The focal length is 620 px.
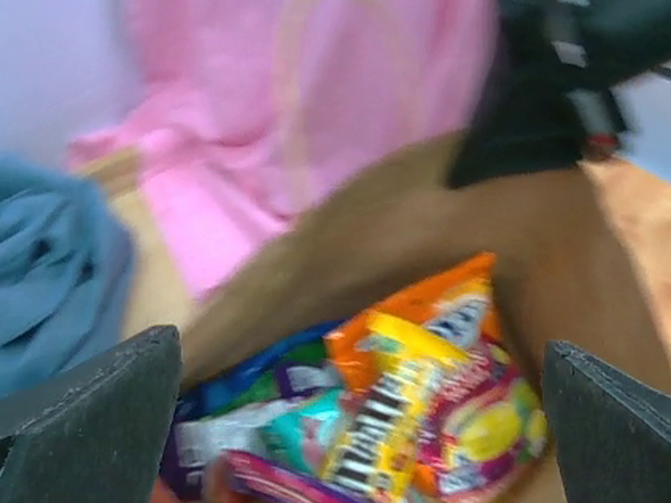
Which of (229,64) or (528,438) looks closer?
(528,438)

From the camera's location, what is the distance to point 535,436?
1.412 feet

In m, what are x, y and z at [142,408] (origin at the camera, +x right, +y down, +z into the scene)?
(-0.039, 0.032, 0.126)

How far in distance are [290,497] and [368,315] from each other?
12.4cm

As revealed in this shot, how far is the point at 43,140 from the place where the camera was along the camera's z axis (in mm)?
662

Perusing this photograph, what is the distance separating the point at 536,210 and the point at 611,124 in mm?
106

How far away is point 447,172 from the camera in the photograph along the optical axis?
352 millimetres

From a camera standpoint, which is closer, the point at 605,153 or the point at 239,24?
the point at 605,153

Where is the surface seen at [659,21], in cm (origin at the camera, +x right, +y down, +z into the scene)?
(13.2, -9.4, 24.9)

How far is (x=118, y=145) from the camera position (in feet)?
2.281

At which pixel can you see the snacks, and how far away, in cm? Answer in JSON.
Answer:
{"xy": [376, 462], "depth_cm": 37.4}

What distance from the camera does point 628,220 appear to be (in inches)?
28.25

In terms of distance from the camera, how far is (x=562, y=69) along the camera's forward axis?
0.270 metres

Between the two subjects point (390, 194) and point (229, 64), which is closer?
point (390, 194)

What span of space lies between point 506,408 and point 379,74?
0.928 ft

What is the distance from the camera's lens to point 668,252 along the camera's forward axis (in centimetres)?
68.8

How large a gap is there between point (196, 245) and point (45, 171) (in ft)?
0.519

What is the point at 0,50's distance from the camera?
1.891 ft
